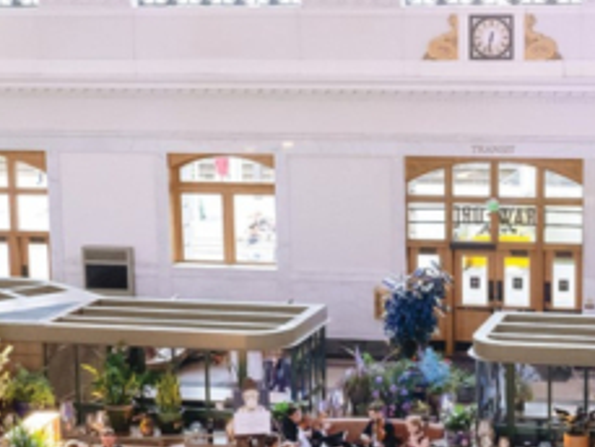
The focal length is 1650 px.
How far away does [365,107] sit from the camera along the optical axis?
24.3 meters

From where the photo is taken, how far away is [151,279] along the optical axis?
84.2 ft

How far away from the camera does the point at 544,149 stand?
23799 mm

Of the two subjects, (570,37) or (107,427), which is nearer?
(107,427)

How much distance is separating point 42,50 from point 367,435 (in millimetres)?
10162

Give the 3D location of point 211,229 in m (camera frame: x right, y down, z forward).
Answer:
(-1.31, 0.10, 25.62)

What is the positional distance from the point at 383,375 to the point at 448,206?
5.47 m

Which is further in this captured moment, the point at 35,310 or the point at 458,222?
the point at 458,222

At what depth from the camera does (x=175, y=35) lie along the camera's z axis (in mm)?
24958

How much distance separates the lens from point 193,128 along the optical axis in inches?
988

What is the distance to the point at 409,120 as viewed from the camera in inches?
950

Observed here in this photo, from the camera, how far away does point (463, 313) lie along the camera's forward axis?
80.6ft

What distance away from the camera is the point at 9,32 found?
2570cm

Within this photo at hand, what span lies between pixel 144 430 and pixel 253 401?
1.54 metres

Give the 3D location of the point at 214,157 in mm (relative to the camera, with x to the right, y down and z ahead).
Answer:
(-1263, -1010, 25422)

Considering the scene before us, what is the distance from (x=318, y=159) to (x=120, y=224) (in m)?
3.35

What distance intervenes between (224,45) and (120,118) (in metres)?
2.02

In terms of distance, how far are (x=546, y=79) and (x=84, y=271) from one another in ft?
25.7

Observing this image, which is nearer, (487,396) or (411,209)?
(487,396)

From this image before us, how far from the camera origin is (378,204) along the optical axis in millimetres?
24545

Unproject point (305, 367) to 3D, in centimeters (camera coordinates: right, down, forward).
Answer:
(10, 172, 1968)
